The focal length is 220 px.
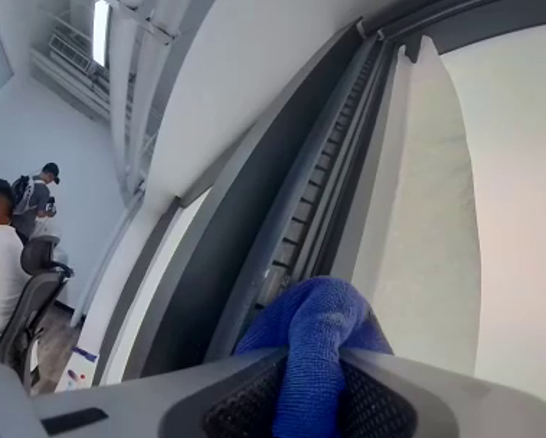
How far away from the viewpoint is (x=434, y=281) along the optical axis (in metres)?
0.109

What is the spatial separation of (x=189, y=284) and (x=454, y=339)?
153 millimetres

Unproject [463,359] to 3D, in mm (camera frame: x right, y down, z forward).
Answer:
(97, 72, 72)

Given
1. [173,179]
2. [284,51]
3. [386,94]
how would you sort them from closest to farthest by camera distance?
[386,94]
[284,51]
[173,179]

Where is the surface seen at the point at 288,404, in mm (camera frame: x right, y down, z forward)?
(4, 83, 77)

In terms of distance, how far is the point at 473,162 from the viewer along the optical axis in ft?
0.416

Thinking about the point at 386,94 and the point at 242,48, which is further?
the point at 242,48

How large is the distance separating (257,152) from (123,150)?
2.336m

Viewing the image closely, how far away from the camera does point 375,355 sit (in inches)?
3.22

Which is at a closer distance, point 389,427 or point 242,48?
point 389,427

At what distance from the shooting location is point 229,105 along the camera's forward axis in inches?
27.24

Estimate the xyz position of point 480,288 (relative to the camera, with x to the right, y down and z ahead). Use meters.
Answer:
(0.115, 0.037, 0.084)

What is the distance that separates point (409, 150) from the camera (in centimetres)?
18.8

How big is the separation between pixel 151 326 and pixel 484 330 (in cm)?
18.5

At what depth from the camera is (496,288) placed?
77 millimetres

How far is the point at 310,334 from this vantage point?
0.299 ft

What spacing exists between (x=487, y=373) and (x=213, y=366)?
13.2cm

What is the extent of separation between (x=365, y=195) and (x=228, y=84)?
64.0cm

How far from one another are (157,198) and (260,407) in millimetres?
2194

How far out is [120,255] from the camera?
2.259m

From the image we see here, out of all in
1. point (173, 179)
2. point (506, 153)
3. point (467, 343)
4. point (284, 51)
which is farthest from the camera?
point (173, 179)

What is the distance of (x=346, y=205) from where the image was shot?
135mm

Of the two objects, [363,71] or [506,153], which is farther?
[363,71]
